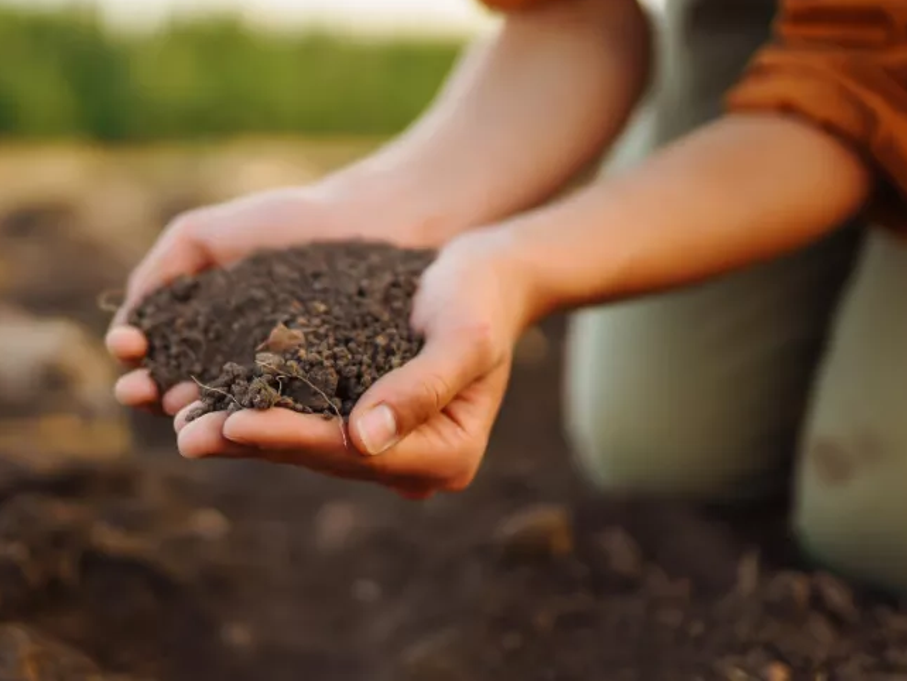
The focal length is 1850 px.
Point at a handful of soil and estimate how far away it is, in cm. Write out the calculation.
Pixel: (287, 327)
Edges: (150, 352), (408, 305)
Span in pixels = √((408 - 150)² + (352 - 305)²) = 262 px
Actual span ≈ 13.0 cm
Depth = focal length · actual span / span in pixels = 1850 · 13.0 / 262 = 91.8 cm
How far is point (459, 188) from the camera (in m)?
1.05
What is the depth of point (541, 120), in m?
1.08
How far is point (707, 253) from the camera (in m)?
0.98
